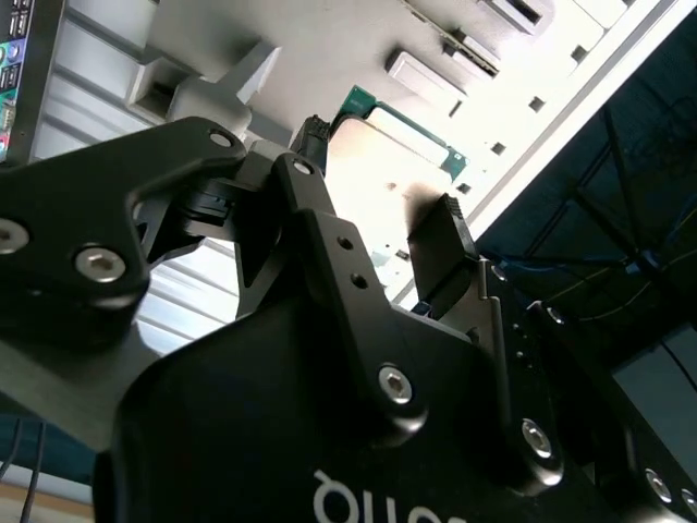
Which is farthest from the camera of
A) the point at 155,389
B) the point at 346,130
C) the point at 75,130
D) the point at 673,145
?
the point at 673,145

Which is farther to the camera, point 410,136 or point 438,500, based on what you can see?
point 410,136

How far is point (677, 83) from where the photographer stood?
109.2cm

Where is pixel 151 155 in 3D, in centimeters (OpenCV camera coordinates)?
(-4.0, -2.2, 8.9)

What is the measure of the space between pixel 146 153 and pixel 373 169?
0.251 ft

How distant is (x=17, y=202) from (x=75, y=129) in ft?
1.018

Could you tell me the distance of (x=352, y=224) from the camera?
9.9 centimetres

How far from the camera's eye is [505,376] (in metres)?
0.085

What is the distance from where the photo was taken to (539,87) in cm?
30.6

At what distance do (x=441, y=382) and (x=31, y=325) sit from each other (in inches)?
2.71

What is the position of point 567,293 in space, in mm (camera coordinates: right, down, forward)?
(753, 115, 1459)

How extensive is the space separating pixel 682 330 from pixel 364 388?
1.338 m

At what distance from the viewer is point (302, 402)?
6.7 cm

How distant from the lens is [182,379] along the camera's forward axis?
60 mm

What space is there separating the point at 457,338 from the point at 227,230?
0.062 metres

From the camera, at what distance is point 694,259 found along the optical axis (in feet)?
4.588

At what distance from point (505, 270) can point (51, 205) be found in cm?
144.0

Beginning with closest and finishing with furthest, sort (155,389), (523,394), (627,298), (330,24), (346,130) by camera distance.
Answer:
(155,389)
(523,394)
(346,130)
(330,24)
(627,298)

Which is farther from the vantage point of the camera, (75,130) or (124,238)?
(75,130)

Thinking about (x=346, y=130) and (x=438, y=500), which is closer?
(x=438, y=500)

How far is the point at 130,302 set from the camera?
0.063m

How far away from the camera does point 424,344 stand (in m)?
0.091

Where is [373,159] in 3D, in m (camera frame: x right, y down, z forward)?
(0.009, -0.033, 0.143)
